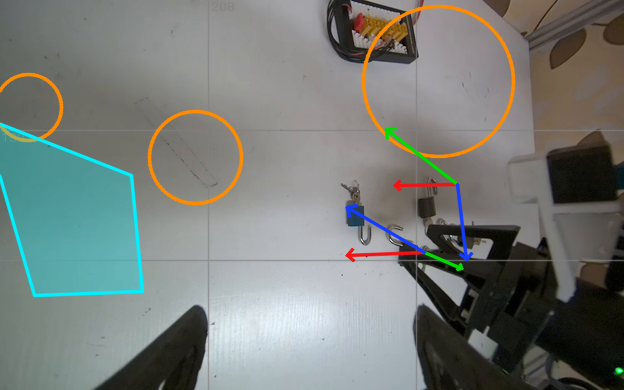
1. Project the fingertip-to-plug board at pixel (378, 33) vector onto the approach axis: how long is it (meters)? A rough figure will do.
0.30 m.
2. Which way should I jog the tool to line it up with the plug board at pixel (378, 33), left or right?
Right.
